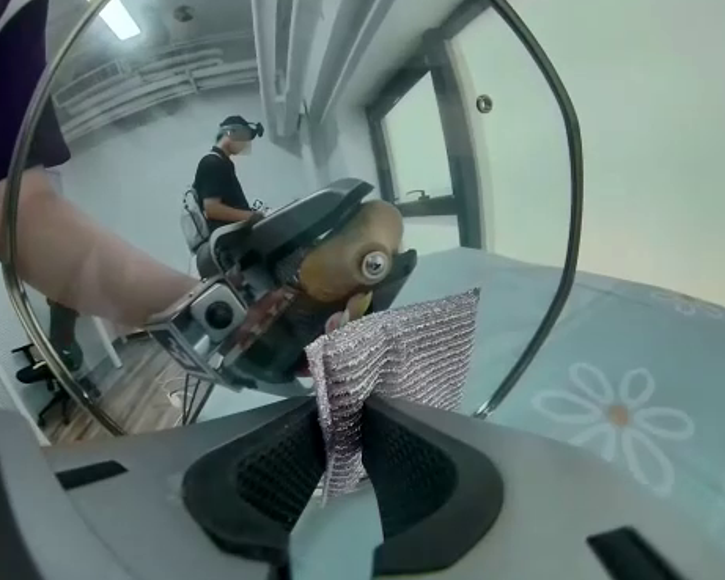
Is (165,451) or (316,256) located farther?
(316,256)

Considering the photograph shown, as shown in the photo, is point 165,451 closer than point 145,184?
Yes

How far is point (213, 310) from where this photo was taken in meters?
0.14

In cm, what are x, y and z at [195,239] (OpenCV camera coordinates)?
(-99.0, -29.6, 120.5)

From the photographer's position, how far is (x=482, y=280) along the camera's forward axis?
0.50m

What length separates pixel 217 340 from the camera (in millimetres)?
138

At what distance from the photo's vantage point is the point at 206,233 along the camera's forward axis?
119.9cm

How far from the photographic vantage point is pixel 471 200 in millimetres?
1081

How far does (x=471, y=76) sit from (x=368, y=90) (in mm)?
862

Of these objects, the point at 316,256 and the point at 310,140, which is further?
the point at 310,140

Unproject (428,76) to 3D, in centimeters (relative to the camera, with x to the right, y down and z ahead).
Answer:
(39.0, -118.3, 102.6)

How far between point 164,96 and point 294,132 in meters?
1.60

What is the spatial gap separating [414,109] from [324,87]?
916 mm

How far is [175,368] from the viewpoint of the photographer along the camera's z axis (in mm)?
1679

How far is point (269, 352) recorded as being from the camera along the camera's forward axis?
0.483 feet

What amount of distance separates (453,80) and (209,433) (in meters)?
1.44

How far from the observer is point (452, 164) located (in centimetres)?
107.7

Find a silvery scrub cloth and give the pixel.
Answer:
[387, 354]
